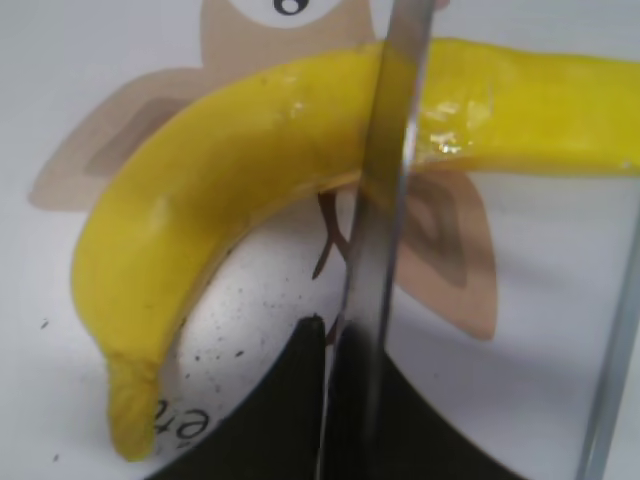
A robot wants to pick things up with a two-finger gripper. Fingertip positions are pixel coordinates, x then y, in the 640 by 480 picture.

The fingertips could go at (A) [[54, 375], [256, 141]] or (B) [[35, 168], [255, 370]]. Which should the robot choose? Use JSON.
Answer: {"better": "B", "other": "finger_hits_object"}

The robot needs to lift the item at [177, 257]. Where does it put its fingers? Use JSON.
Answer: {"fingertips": [[103, 150], [275, 276]]}

